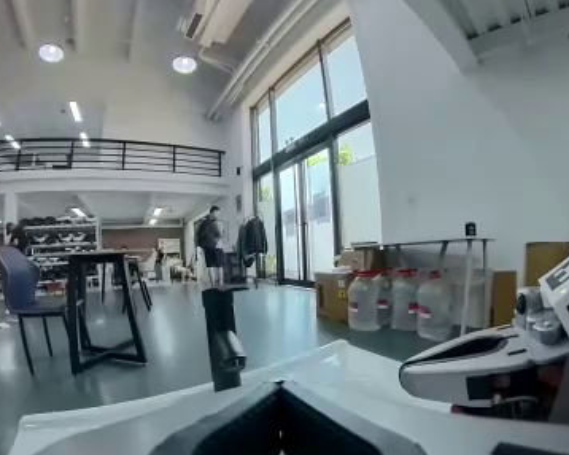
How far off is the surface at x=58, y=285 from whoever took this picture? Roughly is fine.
13 feet.
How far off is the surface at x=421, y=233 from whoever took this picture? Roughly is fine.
8 feet.
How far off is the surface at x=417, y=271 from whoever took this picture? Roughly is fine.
6 feet.
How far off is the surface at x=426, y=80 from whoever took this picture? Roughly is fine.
7 feet.
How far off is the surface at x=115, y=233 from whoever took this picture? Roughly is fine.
21 feet.
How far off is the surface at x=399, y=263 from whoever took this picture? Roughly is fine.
7 feet.
